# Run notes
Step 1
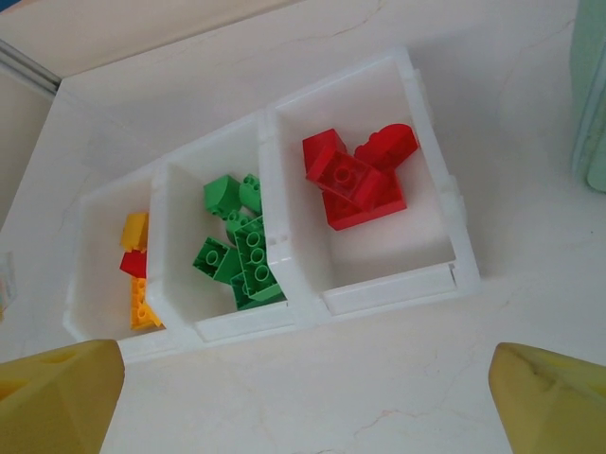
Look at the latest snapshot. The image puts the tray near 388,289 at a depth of 25 cm.
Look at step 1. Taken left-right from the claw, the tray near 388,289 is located 6 cm to the right.
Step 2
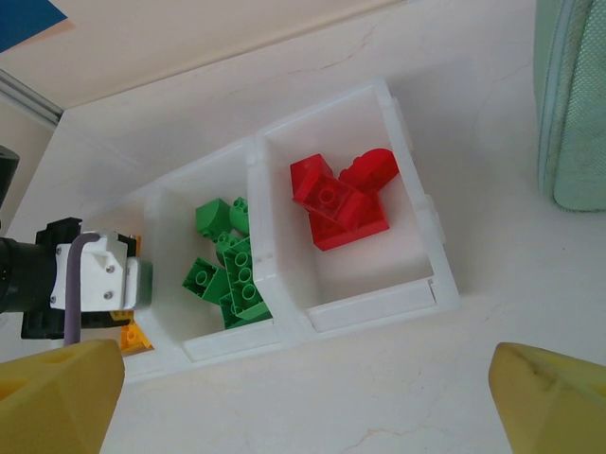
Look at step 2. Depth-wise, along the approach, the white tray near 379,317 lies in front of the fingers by 14 cm.
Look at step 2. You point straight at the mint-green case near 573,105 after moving 12 cm to the right and 5 cm up.
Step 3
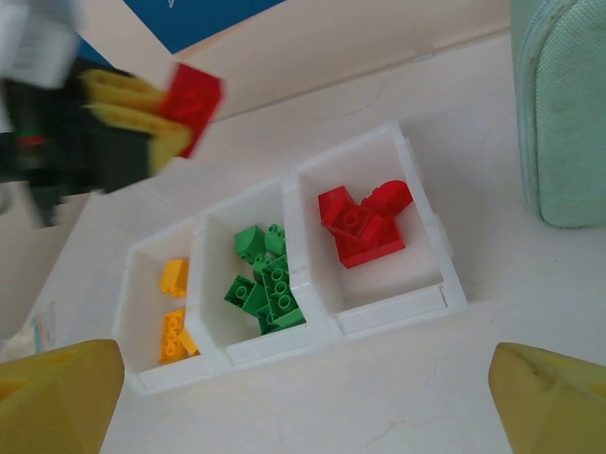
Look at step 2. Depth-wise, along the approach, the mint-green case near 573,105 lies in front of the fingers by 10 cm.
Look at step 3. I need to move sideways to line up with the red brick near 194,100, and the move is 7 cm to the left.
